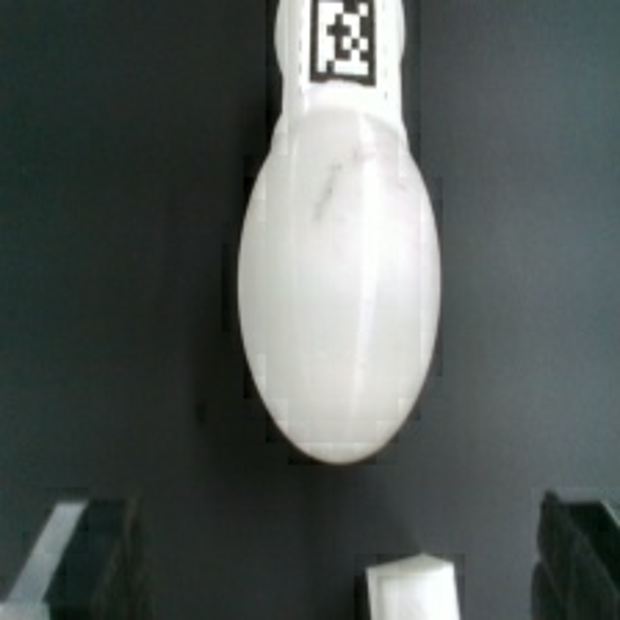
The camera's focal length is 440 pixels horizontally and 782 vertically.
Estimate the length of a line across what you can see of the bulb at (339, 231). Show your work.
Physical size ≈ 5.1 cm
Opposite edges: (244, 231), (433, 231)
Apparent size = 433 - 244 = 189 px
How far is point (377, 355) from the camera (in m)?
0.111
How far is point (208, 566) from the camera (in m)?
0.146
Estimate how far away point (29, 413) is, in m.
0.153
